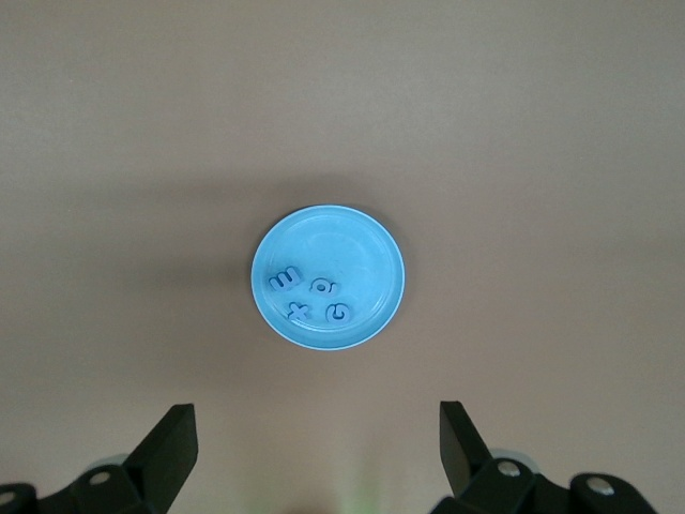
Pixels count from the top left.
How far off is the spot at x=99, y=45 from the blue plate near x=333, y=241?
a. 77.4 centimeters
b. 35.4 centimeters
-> b. 35.4 centimeters
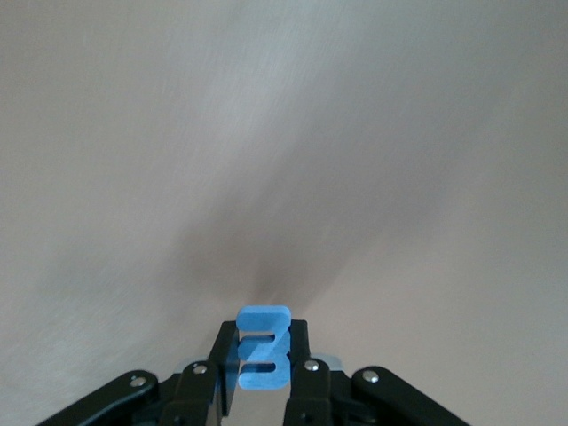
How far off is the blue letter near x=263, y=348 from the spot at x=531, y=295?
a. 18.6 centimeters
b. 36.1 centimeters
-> a. 18.6 centimeters
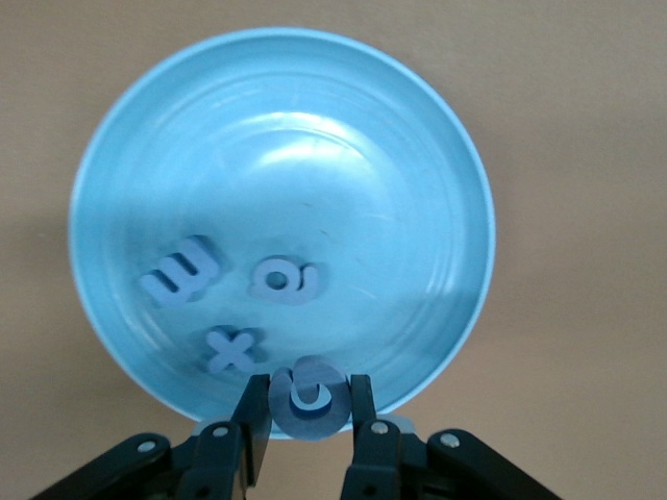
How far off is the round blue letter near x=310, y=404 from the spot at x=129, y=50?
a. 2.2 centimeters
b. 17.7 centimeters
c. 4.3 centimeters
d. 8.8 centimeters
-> b. 17.7 centimeters
